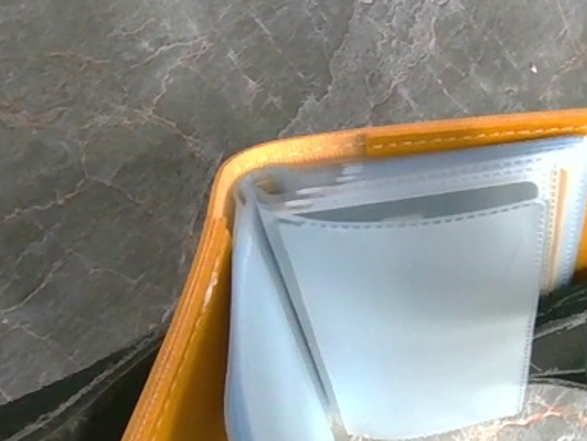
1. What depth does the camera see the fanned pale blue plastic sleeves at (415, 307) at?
About 0.143 m
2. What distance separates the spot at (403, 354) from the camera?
About 0.152 m
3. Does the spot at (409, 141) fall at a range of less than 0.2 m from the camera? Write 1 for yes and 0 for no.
1
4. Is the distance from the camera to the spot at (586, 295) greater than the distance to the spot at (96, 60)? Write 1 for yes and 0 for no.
0
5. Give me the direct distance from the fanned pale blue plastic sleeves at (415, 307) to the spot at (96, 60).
About 0.112 m
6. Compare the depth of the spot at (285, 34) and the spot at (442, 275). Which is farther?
The spot at (285, 34)
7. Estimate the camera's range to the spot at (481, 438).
About 0.262 m
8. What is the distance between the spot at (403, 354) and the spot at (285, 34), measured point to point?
About 0.118 m
